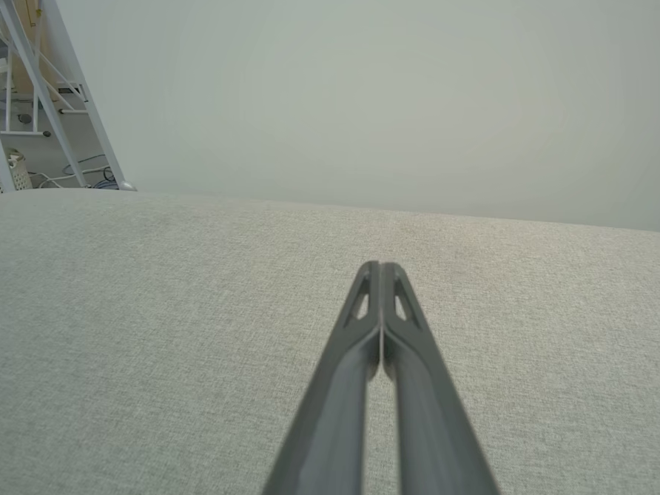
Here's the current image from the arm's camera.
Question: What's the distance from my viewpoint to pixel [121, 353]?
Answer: roughly 28.6 centimetres

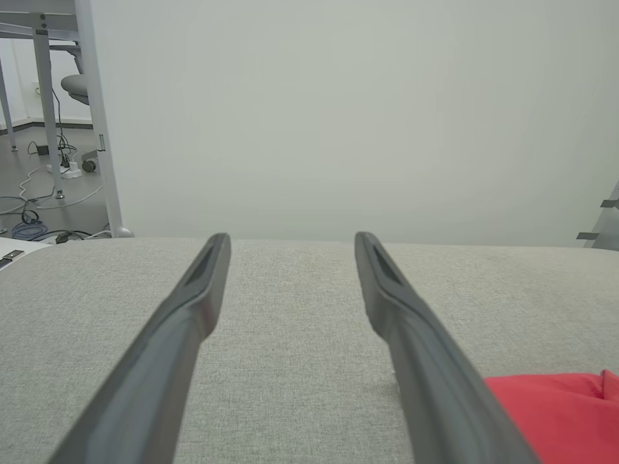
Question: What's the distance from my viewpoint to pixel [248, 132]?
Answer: roughly 62.6 centimetres

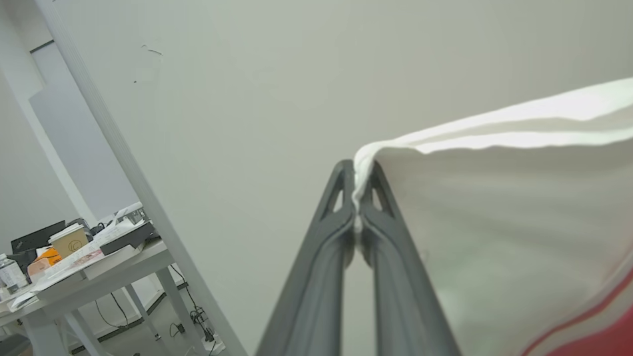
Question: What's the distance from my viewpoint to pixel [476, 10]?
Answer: roughly 44.8 centimetres

